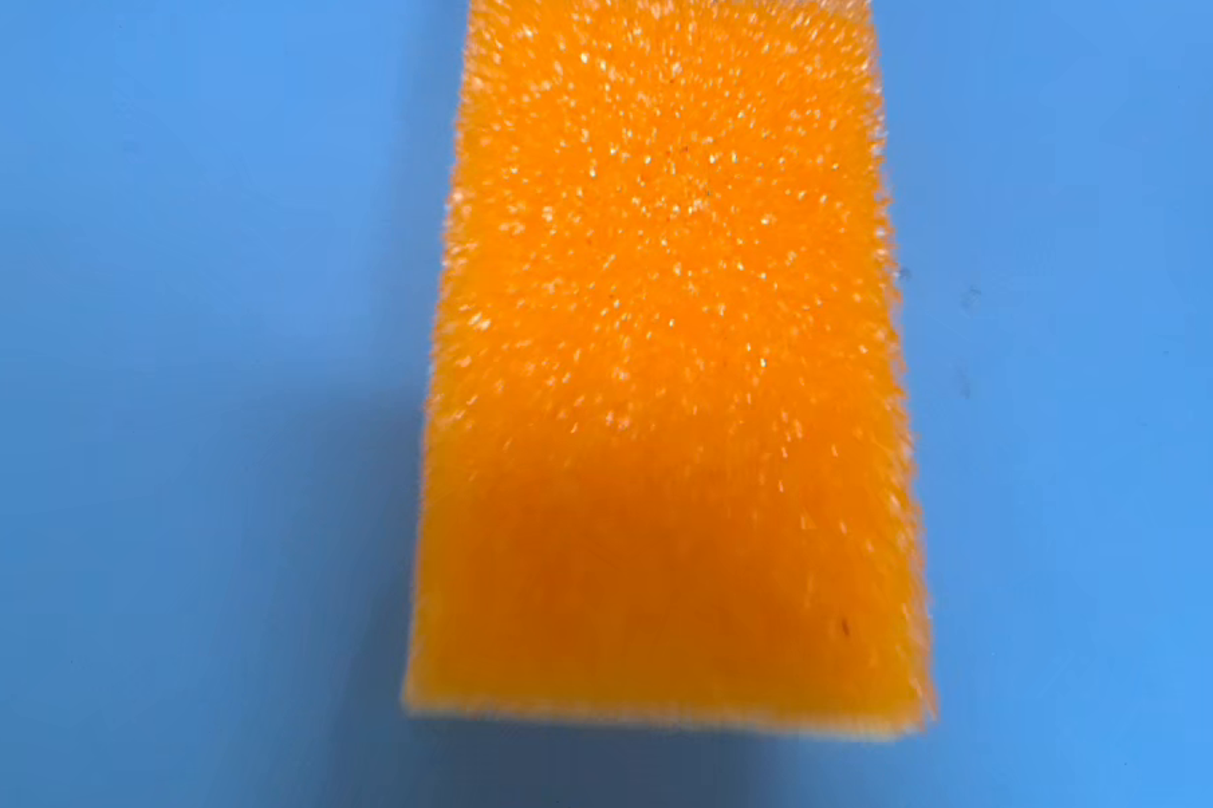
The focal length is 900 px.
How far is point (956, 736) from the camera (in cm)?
13.3
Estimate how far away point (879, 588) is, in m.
0.119
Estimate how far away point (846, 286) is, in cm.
13.4
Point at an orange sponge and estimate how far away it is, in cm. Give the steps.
Location: (669, 551)
Opposite edges: (435, 329), (898, 358)
Apparent span = sqrt((898 - 435)^2 + (358 - 329)^2) = 464 px
Physical span: about 6.7 cm
Depth = focal length * physical span / apparent span = 900 * 6.7 / 464 = 13.0 cm
